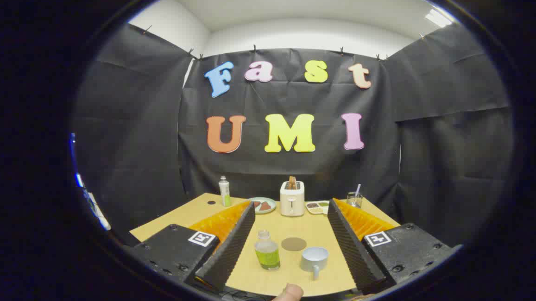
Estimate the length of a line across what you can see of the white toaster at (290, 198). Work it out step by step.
Actual span ~ 11.9 cm
Endpoints: (280, 199), (304, 198)
Apparent span = sqrt((304 - 280)**2 + (199 - 198)**2) = 24 px
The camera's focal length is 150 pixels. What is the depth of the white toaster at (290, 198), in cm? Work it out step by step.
Depth = focal length * actual span / apparent span = 150 * 11.9 / 24 = 74.4 cm
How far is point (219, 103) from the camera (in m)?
1.051
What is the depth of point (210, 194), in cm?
93.6
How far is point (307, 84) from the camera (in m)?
1.066
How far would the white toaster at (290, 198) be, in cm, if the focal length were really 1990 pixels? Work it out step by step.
Depth = focal length * actual span / apparent span = 1990 * 11.9 / 24 = 986.7 cm
